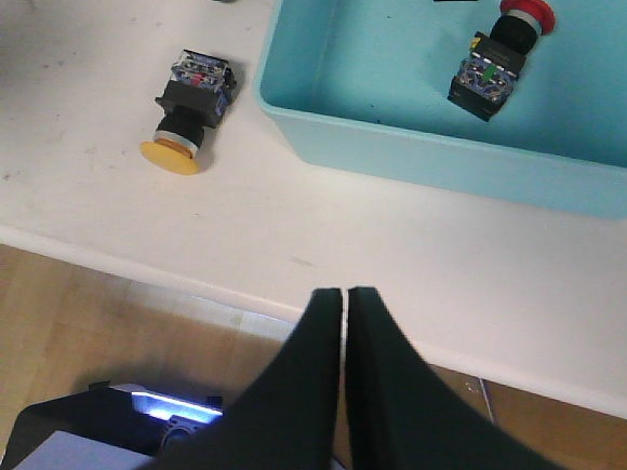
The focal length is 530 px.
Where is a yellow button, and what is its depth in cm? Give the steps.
Position in the image: (169, 159)
Edge pixels: (141, 147), (197, 171)
Span in pixels = √((197 − 141)² + (171 − 147)²) = 61 px
Physical span ≈ 3.8 cm
Depth = focal length × physical span ÷ span in pixels = 530 × 3.8 ÷ 61 = 33.0 cm
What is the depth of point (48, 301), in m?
1.04
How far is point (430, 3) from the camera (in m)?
0.39
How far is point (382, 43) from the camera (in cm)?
38.0
